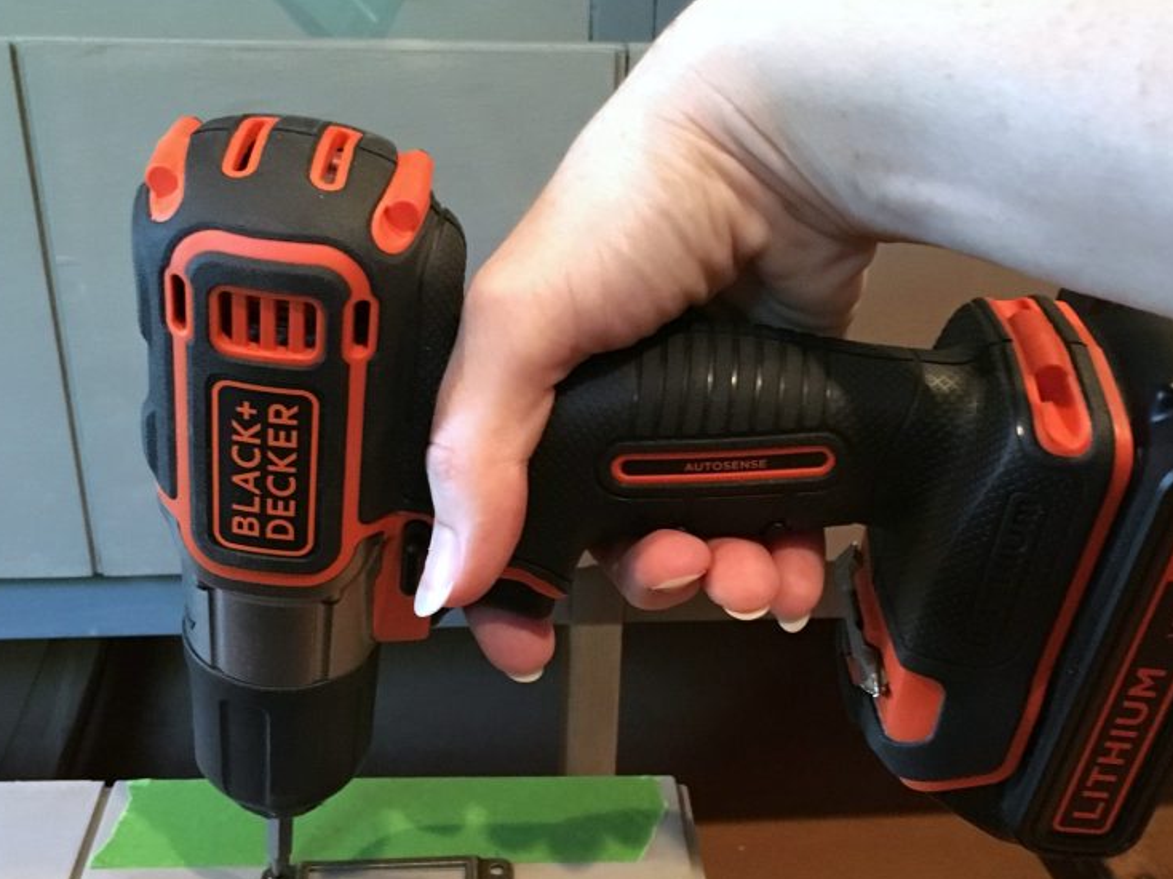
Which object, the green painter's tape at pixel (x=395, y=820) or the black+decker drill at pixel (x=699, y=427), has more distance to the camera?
the green painter's tape
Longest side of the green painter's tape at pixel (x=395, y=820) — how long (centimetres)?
15.2 cm
